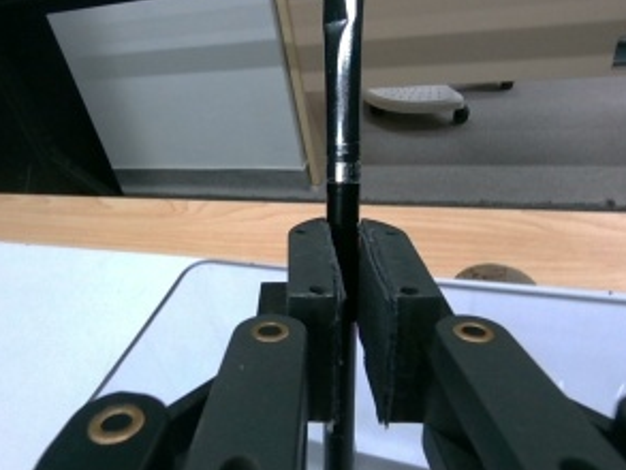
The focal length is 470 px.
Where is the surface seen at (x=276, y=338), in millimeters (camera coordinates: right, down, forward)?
(-5, 15, 69)

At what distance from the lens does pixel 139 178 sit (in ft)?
5.60

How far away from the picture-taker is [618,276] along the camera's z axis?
0.890 ft

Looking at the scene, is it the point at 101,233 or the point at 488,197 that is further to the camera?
the point at 488,197

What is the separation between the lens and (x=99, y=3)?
99.8 centimetres

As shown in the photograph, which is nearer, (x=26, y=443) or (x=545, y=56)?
(x=26, y=443)

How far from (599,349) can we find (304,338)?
20.0 centimetres

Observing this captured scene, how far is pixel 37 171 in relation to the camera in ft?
4.55

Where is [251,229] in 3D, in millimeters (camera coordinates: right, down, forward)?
(-49, -4, 365)

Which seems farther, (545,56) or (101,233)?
(545,56)

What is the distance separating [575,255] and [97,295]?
1.003ft

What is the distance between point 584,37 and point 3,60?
4.769ft

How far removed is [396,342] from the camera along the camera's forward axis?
2.99 inches

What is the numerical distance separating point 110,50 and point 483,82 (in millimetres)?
1099

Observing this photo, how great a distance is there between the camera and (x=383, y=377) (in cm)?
7.9

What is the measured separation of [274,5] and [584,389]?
1225mm

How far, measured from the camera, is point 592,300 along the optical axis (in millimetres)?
236

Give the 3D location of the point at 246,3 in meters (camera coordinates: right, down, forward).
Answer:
(-0.176, -0.615, 1.217)

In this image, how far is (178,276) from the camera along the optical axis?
30.5 cm

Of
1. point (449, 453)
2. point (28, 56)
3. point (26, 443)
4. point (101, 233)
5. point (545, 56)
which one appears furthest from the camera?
point (28, 56)

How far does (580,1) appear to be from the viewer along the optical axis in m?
1.04

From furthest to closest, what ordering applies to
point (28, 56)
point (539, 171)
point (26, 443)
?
point (539, 171)
point (28, 56)
point (26, 443)

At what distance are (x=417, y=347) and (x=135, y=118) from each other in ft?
5.37
